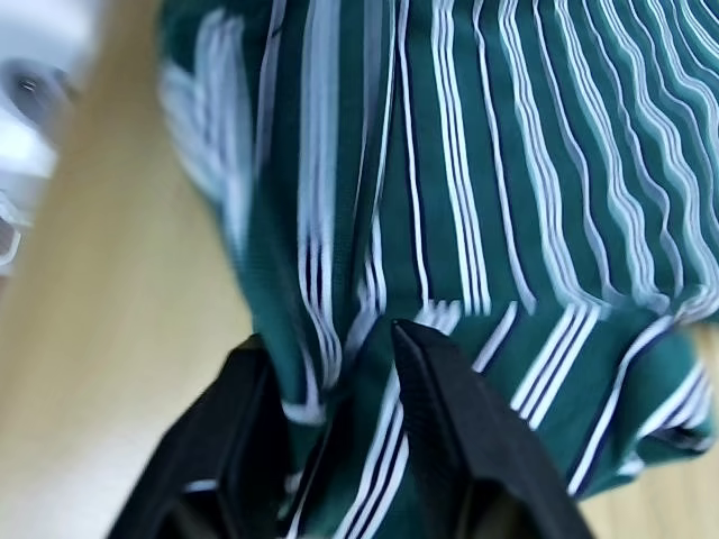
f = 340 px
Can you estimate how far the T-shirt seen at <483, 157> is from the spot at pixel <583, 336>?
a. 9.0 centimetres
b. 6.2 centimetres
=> a
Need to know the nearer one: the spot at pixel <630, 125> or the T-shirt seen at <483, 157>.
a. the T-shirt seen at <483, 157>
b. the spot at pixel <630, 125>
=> a
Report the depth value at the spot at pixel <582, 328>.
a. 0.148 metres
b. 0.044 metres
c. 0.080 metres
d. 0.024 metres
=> a
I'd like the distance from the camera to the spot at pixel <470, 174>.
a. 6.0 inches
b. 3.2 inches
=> a
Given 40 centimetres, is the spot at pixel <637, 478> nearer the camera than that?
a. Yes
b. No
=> a
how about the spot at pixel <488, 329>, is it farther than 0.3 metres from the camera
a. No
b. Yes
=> a
